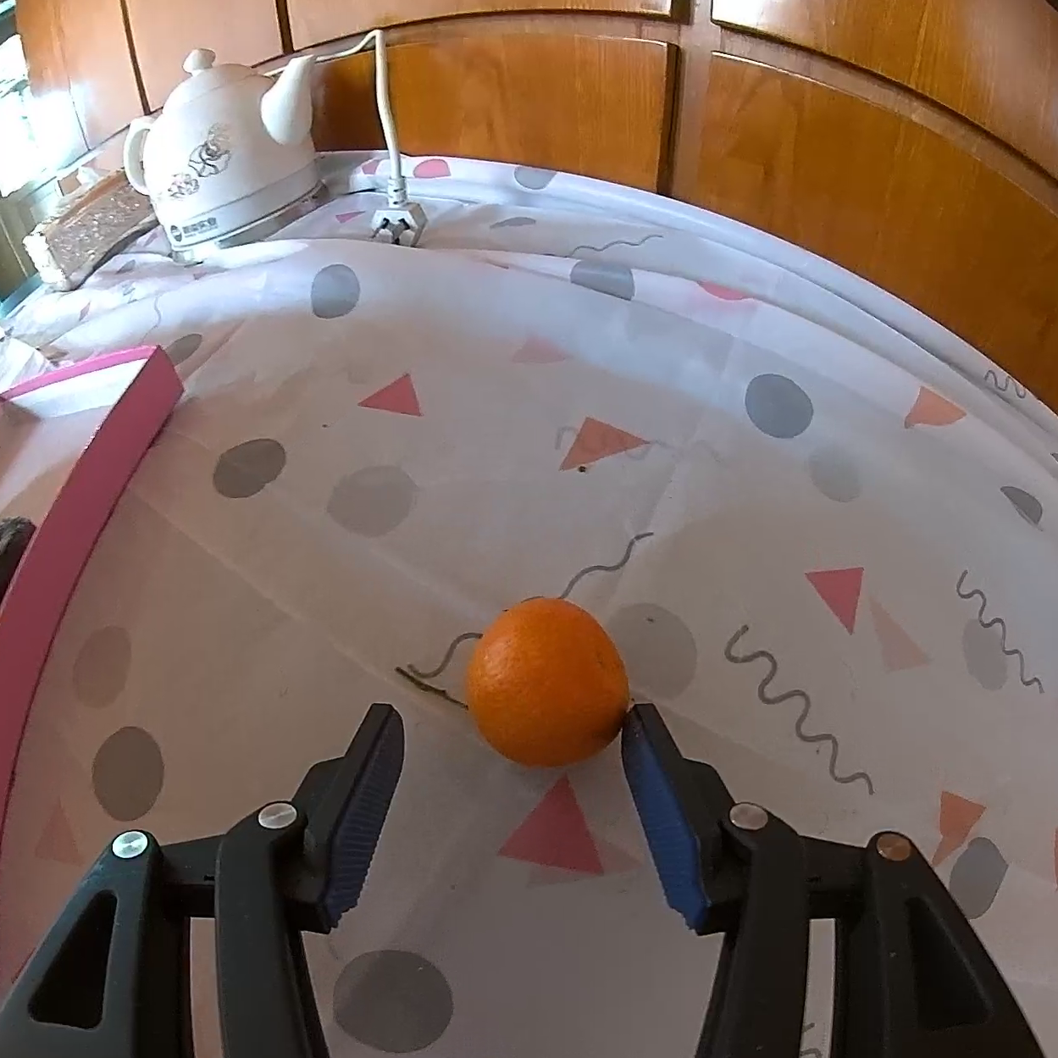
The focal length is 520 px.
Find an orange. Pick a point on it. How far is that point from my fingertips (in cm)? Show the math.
Where the fingertips would meet: pixel (515, 719), depth ≈ 12.9 cm
Orange: pixel (548, 694), depth ≈ 11.2 cm
Ahead = object depth − fingertip depth = 11.2 − 12.9 = -1.7 cm
Right of the fingertips ≈ 0.7 cm
Down from the fingertips ≈ -1.1 cm
Distance = √(ahead² + right² + down²) = √((-1.7)² + 0.7² + (-1.1)²) = 2.1 cm
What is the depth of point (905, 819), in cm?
11.4
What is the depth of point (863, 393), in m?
0.177
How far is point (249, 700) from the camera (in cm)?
13.5
